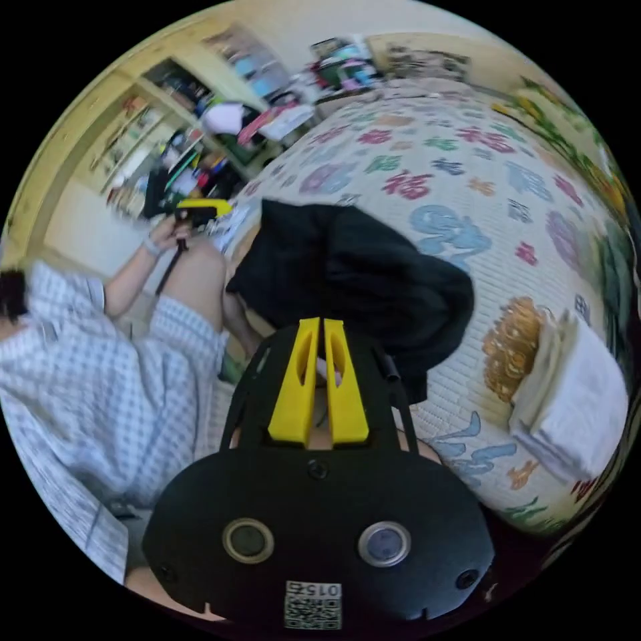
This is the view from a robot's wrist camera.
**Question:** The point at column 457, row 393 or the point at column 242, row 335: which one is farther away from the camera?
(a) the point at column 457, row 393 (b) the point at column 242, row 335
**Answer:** b

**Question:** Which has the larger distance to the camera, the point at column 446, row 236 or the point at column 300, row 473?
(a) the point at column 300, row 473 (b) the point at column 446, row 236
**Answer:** b

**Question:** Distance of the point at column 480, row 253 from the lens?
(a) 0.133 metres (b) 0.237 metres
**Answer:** b

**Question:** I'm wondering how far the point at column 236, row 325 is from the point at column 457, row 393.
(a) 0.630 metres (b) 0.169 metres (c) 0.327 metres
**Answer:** a

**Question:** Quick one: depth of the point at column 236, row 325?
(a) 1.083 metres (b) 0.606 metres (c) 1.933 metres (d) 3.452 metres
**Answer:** b

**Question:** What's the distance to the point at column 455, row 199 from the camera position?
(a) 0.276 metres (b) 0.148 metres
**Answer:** a

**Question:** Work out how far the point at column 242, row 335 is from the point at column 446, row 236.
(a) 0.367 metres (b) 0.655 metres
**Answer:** b

